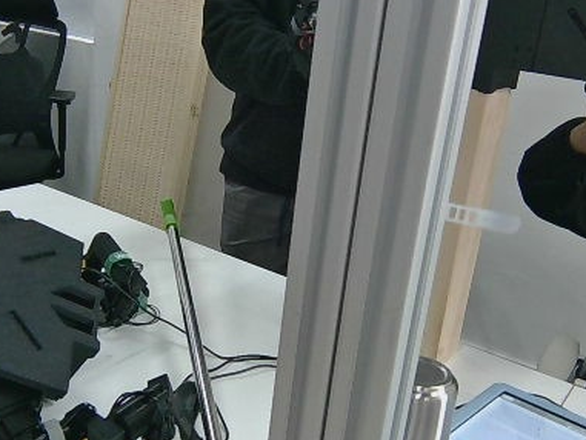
Q: Depth estimate for the point at <82, 216>, please. Measure in m. Reply in plain English.
A: From the lens, the point at <82, 216> is about 1.42 metres away.
Q: Okay, the point at <222, 333> versus the point at <419, 243>: which one's closer to the camera? Reply in plain English.
A: In the comparison between the point at <222, 333> and the point at <419, 243>, the closer to the camera is the point at <419, 243>.
Q: How far do you reckon the point at <257, 10> is from the point at <113, 96>, in m? Reply in plain English.
A: Taking depth into account, the point at <257, 10> and the point at <113, 96> are 1.51 metres apart.
